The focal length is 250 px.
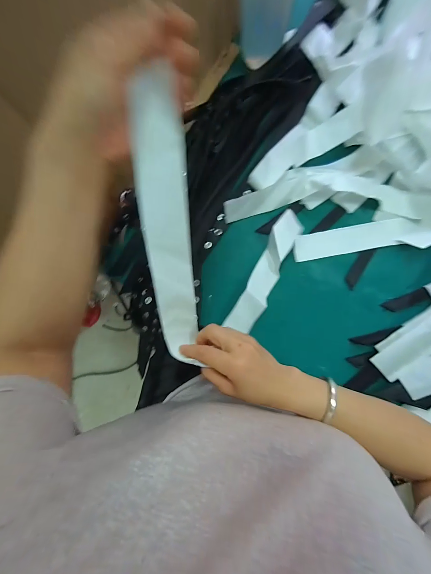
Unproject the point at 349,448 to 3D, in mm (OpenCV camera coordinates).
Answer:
(132, 159, 248)

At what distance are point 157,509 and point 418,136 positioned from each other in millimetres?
615

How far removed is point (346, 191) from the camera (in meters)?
0.442

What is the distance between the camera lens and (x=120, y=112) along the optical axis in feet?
0.671

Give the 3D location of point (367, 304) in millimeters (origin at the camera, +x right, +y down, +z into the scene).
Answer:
(250, 29, 414)

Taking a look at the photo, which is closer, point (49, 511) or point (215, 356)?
point (49, 511)

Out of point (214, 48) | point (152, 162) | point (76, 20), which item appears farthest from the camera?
point (214, 48)

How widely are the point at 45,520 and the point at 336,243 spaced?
0.468m

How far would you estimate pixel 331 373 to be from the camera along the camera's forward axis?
0.403 m

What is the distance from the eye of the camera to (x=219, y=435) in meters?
0.235

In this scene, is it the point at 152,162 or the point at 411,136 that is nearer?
the point at 152,162

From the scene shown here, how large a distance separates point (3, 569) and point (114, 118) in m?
0.294

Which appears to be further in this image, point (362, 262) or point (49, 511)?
point (362, 262)

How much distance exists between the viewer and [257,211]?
0.442m

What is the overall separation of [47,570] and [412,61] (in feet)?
2.464

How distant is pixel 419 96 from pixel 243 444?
599mm

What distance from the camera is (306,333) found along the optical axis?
0.417m

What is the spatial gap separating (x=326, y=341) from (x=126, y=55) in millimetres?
425

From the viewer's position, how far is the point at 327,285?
16.75 inches

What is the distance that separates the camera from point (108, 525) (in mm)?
161

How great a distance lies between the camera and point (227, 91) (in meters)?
0.462

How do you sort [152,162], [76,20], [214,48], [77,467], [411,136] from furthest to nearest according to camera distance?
[214,48], [411,136], [76,20], [152,162], [77,467]

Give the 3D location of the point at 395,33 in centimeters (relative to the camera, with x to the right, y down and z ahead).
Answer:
(31.8, -44.9, 44.5)
